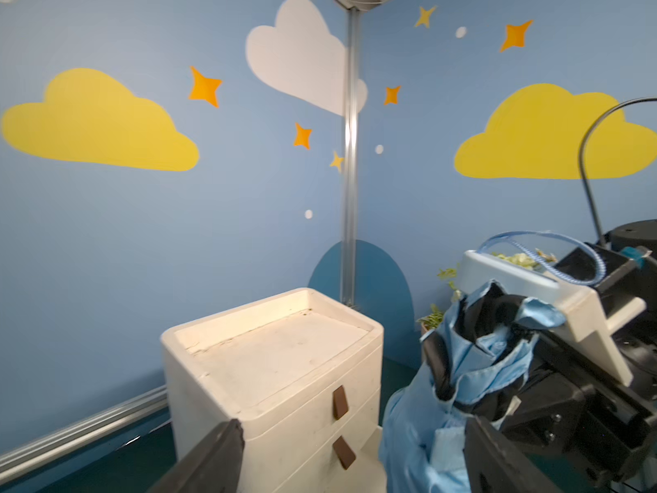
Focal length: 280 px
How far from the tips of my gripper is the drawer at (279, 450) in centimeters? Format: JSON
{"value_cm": 24.3}
